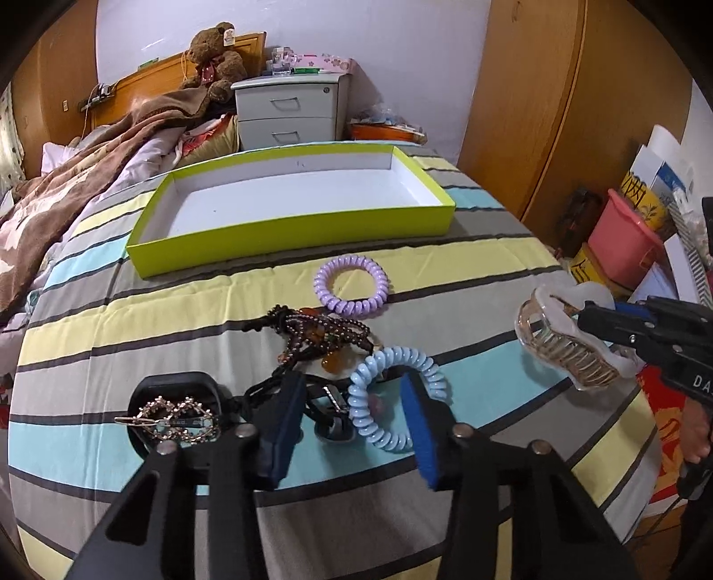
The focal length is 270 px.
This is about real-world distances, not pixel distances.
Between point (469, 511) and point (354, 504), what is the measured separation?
7.9 cm

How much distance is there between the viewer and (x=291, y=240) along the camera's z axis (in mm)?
200

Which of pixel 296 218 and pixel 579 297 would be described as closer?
pixel 579 297

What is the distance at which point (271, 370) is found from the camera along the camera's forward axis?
0.15m

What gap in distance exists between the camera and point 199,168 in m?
0.25

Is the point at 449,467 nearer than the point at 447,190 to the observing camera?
Yes

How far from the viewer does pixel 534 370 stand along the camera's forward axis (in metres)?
0.16

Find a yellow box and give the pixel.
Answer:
(642, 198)

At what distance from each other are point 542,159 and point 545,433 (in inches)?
28.85

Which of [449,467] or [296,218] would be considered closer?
[449,467]

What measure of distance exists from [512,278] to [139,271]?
31.8cm

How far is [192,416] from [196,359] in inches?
1.51

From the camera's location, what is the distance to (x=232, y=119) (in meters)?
0.83

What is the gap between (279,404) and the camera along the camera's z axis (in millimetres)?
89

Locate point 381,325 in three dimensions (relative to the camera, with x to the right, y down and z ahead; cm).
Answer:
(1.8, 1.1, 17.2)

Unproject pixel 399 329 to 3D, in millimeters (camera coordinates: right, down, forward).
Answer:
(30, 14, 171)

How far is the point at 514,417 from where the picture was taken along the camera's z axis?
13.5 centimetres

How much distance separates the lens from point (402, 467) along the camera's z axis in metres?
0.12
